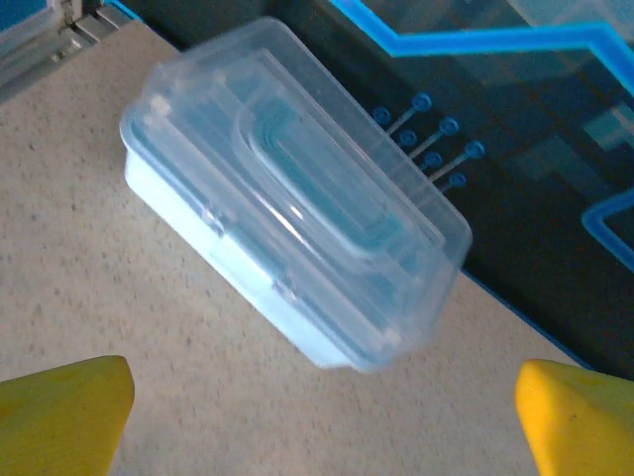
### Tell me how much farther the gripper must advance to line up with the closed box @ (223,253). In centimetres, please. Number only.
17.0

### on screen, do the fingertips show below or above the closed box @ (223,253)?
below

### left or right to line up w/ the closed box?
left

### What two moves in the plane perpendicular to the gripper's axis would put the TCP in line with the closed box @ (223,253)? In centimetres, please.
left: 7.1, then down: 6.2

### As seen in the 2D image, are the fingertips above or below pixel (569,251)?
below

